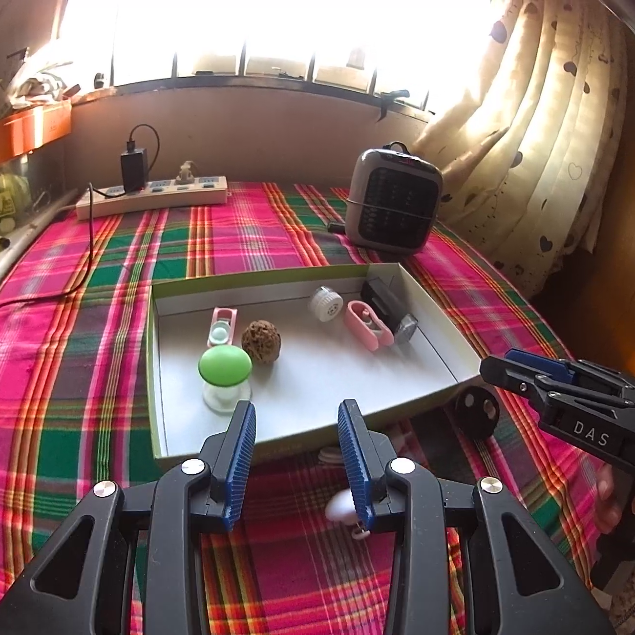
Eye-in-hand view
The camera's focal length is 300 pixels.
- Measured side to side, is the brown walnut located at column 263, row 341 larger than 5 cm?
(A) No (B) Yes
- (A) No
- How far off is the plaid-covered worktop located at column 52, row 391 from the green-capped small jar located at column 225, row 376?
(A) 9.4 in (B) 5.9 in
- (B) 5.9 in
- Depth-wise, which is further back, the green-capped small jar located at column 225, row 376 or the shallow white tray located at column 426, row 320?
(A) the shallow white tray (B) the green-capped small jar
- (A) the shallow white tray
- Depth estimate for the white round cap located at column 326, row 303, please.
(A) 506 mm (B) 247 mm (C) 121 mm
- (B) 247 mm
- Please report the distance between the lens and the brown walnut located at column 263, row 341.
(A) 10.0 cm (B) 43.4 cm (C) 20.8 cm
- (C) 20.8 cm
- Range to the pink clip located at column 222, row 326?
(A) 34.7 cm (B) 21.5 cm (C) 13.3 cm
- (B) 21.5 cm
